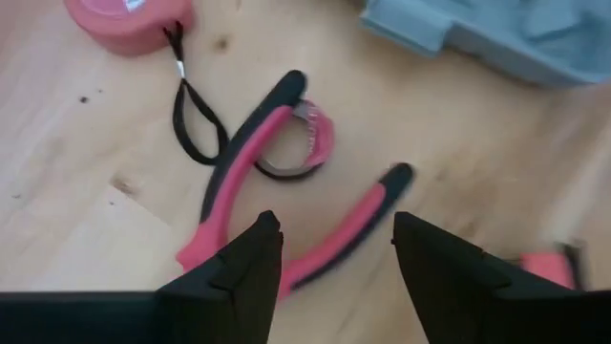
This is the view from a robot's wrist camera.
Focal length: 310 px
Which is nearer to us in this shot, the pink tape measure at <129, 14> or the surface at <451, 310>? The surface at <451, 310>
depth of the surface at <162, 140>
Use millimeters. 159 millimeters
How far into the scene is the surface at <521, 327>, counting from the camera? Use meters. 0.051 meters
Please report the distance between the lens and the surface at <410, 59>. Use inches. 6.7 inches
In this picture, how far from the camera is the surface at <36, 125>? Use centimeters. 15.8 centimeters
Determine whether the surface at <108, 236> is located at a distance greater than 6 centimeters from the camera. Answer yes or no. Yes
